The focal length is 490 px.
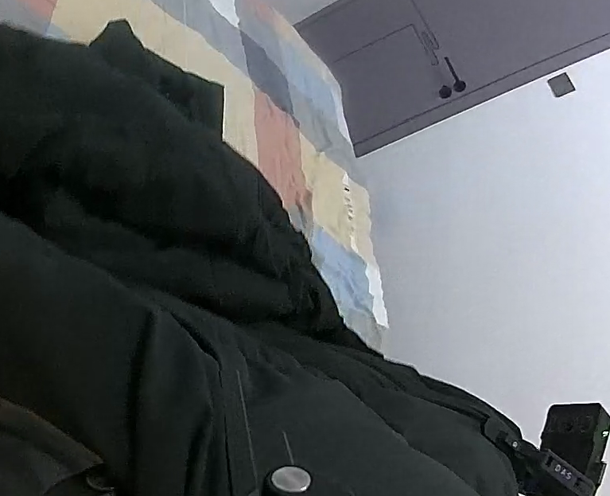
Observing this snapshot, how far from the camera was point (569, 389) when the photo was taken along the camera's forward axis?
4.368 ft

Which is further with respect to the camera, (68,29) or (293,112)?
(293,112)

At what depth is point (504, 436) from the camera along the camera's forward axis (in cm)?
40.3

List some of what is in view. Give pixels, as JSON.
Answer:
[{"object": "black padded jacket", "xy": [89, 214]}]

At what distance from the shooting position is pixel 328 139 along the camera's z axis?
3.919ft

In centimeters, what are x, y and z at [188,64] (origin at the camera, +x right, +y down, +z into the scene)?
(-18.5, -30.8, 75.9)

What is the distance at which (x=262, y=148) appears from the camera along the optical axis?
0.886 metres

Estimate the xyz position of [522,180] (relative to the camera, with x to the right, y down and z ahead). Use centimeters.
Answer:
(77.9, -23.2, 159.2)

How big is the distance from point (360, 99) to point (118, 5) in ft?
4.864

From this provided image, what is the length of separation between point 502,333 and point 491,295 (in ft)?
0.429

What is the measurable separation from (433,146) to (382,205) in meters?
0.303

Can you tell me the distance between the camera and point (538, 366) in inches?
55.31

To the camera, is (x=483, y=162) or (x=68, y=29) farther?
(x=483, y=162)

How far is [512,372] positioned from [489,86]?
1.034 meters

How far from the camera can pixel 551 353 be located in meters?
1.395

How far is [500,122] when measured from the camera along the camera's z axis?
168.5 centimetres

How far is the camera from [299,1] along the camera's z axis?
221.5 centimetres

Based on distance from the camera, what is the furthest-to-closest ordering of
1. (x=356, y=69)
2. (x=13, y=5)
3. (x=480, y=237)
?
(x=356, y=69)
(x=480, y=237)
(x=13, y=5)
